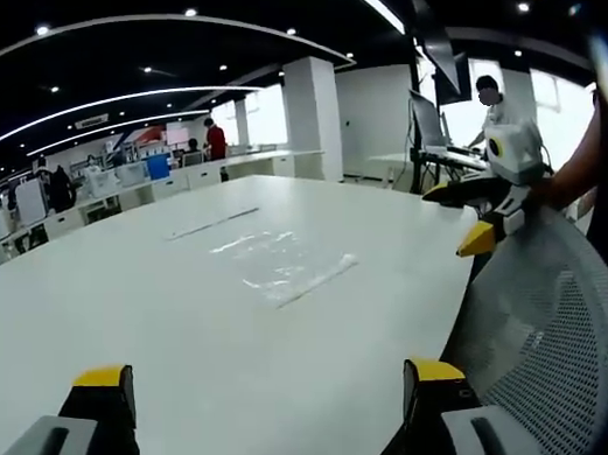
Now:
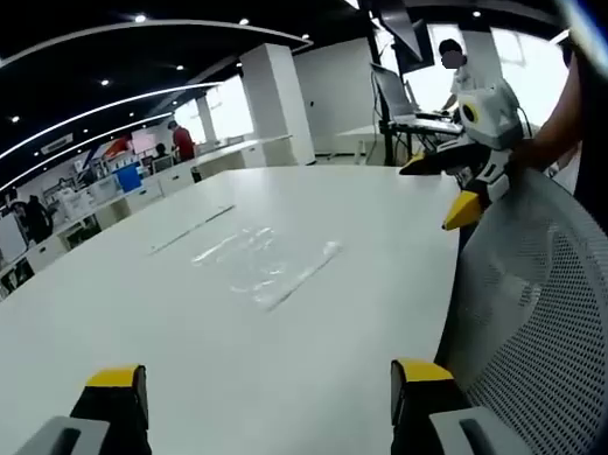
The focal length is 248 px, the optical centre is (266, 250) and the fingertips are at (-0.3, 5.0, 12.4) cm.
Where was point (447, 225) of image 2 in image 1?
[461, 252]
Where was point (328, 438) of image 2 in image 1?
[320, 438]
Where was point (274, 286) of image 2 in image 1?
[287, 286]
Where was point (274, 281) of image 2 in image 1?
[288, 282]
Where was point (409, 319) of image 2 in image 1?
[412, 336]
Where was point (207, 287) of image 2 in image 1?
[220, 279]
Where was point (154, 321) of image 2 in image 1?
[161, 305]
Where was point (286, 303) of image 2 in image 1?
[297, 304]
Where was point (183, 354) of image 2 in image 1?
[185, 341]
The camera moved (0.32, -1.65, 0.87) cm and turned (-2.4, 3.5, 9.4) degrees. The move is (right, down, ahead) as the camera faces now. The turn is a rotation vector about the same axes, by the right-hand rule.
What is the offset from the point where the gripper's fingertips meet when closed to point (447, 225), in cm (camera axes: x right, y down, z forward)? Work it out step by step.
Same point in image 1: (461, 252)
Lens distortion: too large to triangulate
Depth ≈ 19.4 cm
Right of the camera ≈ 17.7 cm
Down from the camera ≈ -2.4 cm
From the fingertips = (right, down, depth) − fingertips = (17.7, -2.4, 19.4) − (-0.3, 5.0, 12.4) = (18.0, -7.4, 7.0) cm
Would the fingertips close on that exact spot? no
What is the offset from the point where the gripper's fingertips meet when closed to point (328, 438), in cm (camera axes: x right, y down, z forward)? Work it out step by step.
Same point in image 1: (320, 438)
Lens distortion: too large to triangulate
Depth ≈ 14.9 cm
Right of the camera ≈ 4.9 cm
Down from the camera ≈ 14.8 cm
From the fingertips = (right, down, depth) − fingertips = (4.9, 14.8, 14.9) − (-0.3, 5.0, 12.4) = (5.2, 9.8, 2.5) cm
Would the fingertips close on that exact spot? no
